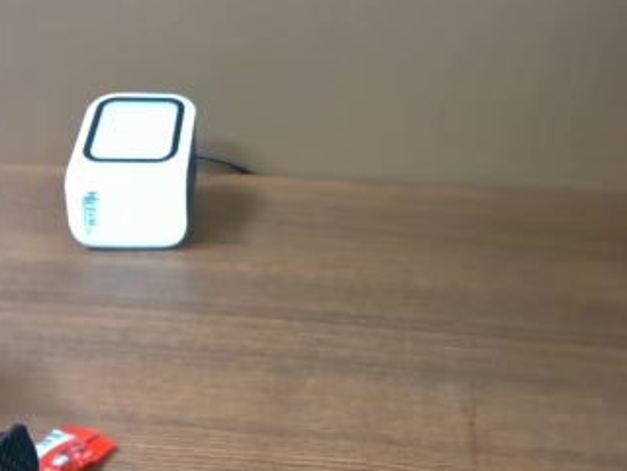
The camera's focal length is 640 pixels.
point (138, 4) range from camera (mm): 571
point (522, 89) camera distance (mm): 578
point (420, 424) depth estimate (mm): 341
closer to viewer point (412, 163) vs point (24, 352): point (24, 352)
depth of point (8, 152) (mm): 649
